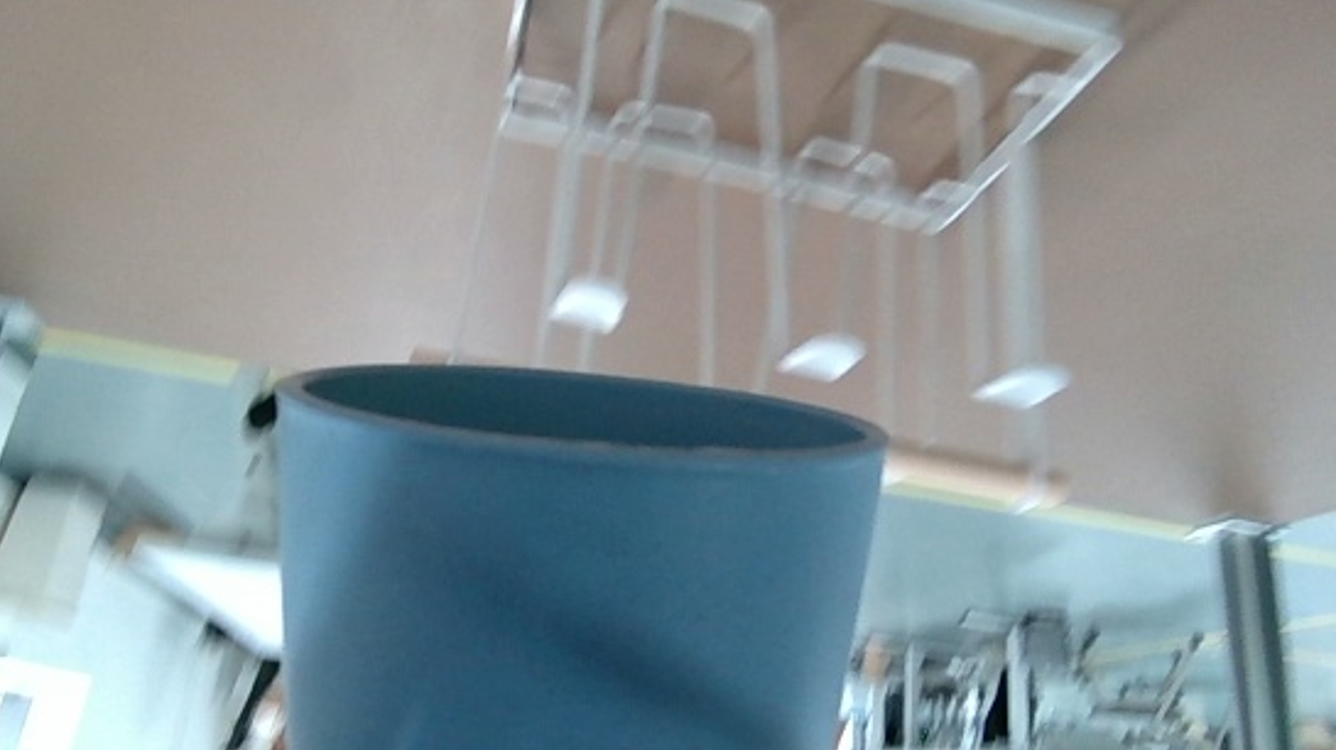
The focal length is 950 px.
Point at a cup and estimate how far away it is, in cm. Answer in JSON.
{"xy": [569, 685], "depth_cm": 10.8}
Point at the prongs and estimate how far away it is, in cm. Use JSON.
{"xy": [775, 251], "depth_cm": 52.1}
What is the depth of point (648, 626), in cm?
10.7
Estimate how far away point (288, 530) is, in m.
0.12
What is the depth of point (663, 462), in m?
0.10
